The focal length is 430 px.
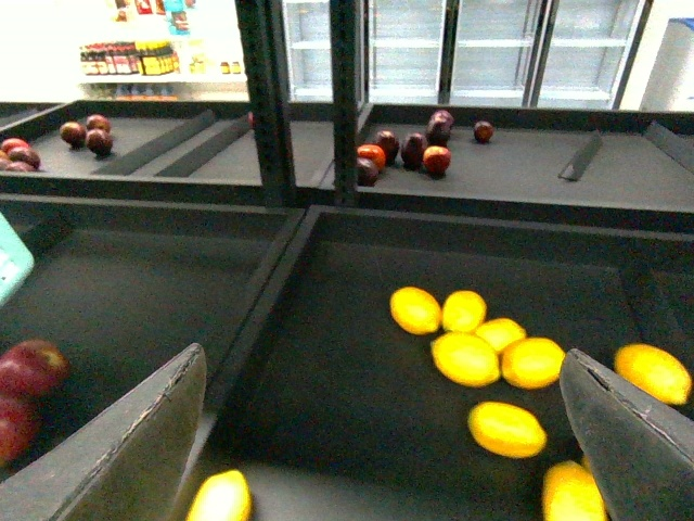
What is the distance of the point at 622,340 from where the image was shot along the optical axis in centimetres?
66.1

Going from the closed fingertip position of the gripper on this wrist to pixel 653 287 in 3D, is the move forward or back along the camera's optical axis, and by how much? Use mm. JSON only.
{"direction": "forward", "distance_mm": 596}

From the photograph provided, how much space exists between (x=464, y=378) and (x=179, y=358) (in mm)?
536

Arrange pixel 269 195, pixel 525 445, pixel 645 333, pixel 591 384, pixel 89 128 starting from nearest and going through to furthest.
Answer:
pixel 591 384, pixel 525 445, pixel 645 333, pixel 269 195, pixel 89 128

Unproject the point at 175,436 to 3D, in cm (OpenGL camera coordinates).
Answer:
(-3.4, -3.4, -8.4)

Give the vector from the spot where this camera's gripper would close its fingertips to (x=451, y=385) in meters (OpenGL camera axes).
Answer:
(0.137, -0.144, -0.499)

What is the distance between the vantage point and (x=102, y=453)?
6.6 cm

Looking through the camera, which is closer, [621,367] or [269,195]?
[621,367]

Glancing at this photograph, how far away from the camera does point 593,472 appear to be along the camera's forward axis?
89 mm

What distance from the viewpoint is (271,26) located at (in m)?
0.731

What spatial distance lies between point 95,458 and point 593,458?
0.093 metres

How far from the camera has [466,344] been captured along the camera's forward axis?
586 millimetres

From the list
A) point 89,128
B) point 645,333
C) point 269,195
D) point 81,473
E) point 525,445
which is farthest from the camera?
point 89,128

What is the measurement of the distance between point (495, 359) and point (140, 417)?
1.853 feet

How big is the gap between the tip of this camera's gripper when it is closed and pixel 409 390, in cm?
52.6

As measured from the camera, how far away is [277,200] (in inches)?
35.27

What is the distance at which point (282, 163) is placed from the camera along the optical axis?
859 millimetres

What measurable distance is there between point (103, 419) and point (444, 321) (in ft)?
2.066

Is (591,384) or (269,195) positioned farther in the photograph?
(269,195)

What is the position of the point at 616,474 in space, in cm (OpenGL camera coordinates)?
(5.2, -4.0, -8.3)

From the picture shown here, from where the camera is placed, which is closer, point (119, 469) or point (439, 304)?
point (119, 469)

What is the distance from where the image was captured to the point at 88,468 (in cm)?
6.3

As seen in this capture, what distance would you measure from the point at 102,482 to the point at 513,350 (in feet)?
1.932

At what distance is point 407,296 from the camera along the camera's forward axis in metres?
0.680

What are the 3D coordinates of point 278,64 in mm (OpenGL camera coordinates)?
(-123, 359, -768)

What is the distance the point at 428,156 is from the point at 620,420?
44.83 inches

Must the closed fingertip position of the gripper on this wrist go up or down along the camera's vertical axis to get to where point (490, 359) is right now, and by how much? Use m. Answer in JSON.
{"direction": "down", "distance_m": 0.102}
